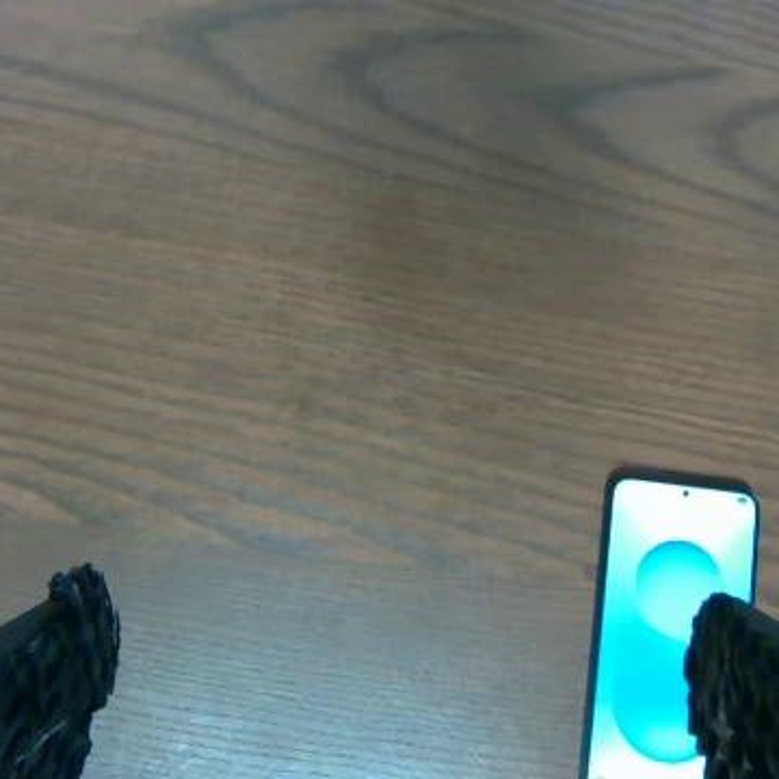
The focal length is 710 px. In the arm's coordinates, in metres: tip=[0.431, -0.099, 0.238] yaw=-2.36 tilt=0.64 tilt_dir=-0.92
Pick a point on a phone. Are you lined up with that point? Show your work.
Phone: pixel (680, 533)
Where the gripper would land if lowered straight down: (350, 548)
Gap right in the image: about 0.161 m
Gap up in the image: about 0.009 m
Image right, in the arm's axes = (cos(yaw), sin(yaw)) = (cos(-2.36), sin(-2.36)) = (-0.710, -0.704)
Image up, in the arm's axes = (-sin(yaw), cos(yaw)) = (0.704, -0.710)
Move = gap right * image right + gap up * image up = 0.161 * (-0.710, -0.704) + 0.009 * (0.704, -0.710) = (-0.108, -0.120) m
New position = tip + move = (0.431, -0.099) + (-0.108, -0.120) = (0.323, -0.219) m
Distance to move = sqrt((-0.108)^2 + (-0.120)^2) = 0.161 m
Lined up (within 0.02 m)? 0.161 >= 0.02, so no
